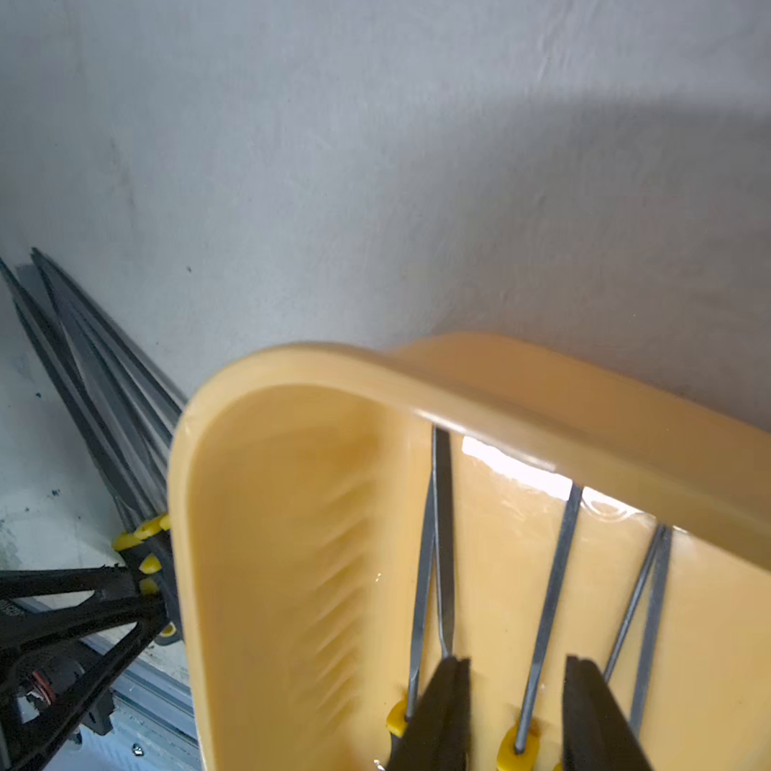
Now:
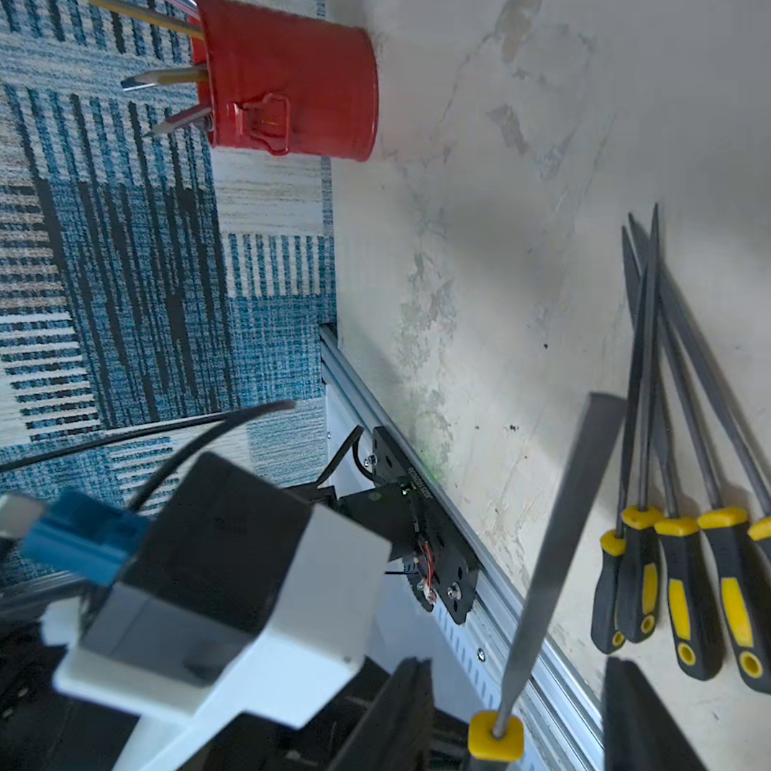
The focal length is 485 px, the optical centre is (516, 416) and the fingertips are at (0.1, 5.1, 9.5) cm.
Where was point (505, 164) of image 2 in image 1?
out of view
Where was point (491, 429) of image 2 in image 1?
[39, 504]
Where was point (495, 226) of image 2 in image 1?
out of view
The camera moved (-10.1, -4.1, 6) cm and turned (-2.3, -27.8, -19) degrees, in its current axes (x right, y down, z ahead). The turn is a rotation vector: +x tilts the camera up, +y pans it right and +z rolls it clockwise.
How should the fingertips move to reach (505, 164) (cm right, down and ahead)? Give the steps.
Match in image 1: out of view, so can't triangulate
Depth ≈ 26.9 cm
Right of the camera ≈ -0.6 cm
Down from the camera ≈ -13.0 cm
From the fingertips = (right, down, depth) − fingertips = (-0.6, -13.0, 26.9) − (0.1, 5.1, 9.5) = (-0.7, -18.1, 17.4) cm
Between the fingers? no
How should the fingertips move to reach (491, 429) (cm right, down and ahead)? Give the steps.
Match in image 1: (39, 504)
Lens distortion: small
Without the rotation = (39, 504) rotated by (2.3, 27.8, 19) degrees = (369, 378)
Disparity in x = 369 − 491 = -122 px
Pixels from centre = 369 − 516 = -147 px
Depth = (focal length × move right − pixels from centre × move ahead) / disparity = (485 × (-10.1) − (-147) × 6) / (-122) = (-4898.5 − (-882)) / (-122) = -4016.5 / (-122) = 32.9 cm
Right of the camera = (x − centre x) × depth / focal length = (491 − 516) × 32.9 / 485 = -1.7 cm
Down from the camera = (y − centre y) × depth / focal length = (429 − 416) × 32.9 / 485 = 0.9 cm
From the fingertips = (right, down, depth) − fingertips = (-1.7, 0.9, 32.9) − (0.1, 5.1, 9.5) = (-1.8, -4.2, 23.4) cm
Between the fingers? no
